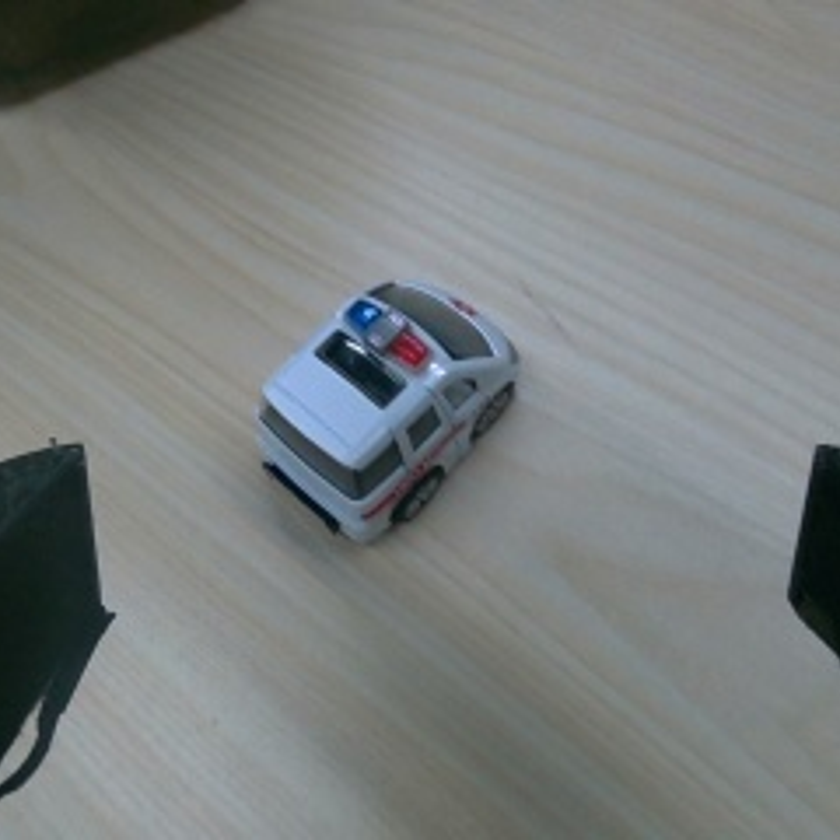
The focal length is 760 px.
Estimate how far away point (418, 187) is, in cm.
22.5
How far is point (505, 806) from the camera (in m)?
0.160
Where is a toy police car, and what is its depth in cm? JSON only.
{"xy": [386, 407], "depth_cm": 15.7}
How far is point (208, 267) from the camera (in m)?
0.223
